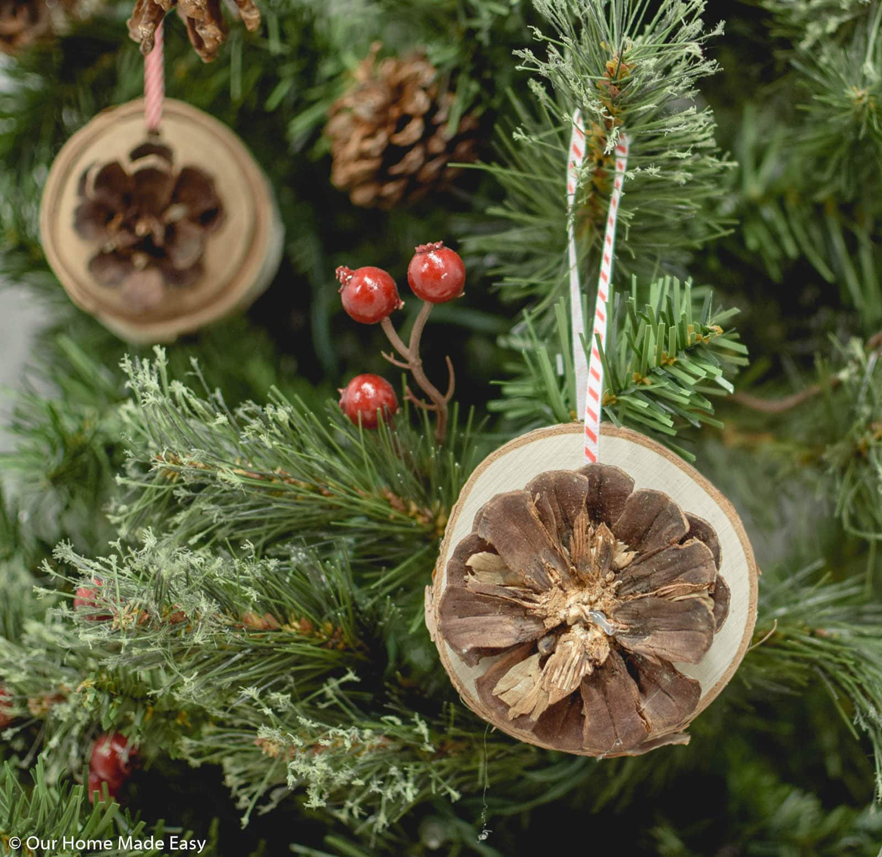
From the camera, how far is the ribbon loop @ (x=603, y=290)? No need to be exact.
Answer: 29 cm
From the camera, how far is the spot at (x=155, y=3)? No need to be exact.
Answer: 31 cm
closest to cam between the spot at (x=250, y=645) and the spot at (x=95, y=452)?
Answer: The spot at (x=250, y=645)
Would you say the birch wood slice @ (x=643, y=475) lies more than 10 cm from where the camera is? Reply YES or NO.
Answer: YES
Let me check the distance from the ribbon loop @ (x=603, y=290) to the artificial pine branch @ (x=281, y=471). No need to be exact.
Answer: 9 cm
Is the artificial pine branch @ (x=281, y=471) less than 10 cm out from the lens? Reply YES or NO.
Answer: NO
